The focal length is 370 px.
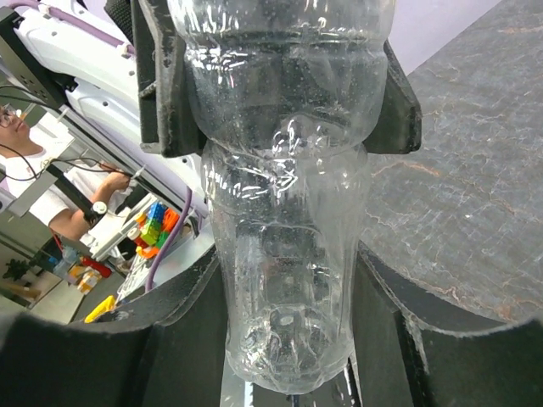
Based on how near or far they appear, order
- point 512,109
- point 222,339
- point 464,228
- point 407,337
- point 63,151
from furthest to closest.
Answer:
point 63,151
point 512,109
point 464,228
point 222,339
point 407,337

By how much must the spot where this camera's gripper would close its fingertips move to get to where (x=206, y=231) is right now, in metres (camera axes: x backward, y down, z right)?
(-0.656, 0.044, -0.147)

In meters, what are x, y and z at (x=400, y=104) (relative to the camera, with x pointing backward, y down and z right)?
(-0.098, -0.027, 0.035)

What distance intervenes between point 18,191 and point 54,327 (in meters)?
0.871

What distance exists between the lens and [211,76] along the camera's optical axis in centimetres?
9.0

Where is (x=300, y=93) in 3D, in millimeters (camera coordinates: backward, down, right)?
(-89, -27, 7)

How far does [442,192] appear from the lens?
0.385 m

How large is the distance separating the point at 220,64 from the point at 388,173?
1.397ft

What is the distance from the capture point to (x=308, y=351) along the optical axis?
11.5 centimetres

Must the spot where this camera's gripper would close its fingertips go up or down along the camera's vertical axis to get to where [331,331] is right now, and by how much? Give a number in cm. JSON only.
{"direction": "down", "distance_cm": 2.4}

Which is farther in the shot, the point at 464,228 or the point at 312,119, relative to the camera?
the point at 464,228

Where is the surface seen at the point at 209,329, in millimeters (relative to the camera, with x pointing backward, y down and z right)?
(-100, 34, -16)

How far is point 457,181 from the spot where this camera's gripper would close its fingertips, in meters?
0.303

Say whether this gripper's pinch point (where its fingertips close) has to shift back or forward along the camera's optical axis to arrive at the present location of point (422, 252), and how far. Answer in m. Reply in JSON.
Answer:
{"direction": "forward", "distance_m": 0.204}

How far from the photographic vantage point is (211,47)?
0.089 m

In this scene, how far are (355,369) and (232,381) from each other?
0.553ft

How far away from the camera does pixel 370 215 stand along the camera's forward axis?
447 mm

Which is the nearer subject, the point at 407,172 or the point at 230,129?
the point at 230,129

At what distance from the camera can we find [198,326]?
88mm

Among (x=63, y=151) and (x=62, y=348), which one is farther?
(x=63, y=151)

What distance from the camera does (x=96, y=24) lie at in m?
0.352

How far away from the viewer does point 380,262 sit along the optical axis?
11.3 centimetres

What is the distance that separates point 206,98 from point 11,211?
2.748 feet

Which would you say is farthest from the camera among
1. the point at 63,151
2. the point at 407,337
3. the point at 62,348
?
the point at 63,151

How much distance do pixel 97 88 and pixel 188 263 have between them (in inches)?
16.30

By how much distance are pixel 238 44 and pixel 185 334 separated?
0.066 m

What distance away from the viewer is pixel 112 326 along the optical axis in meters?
0.064
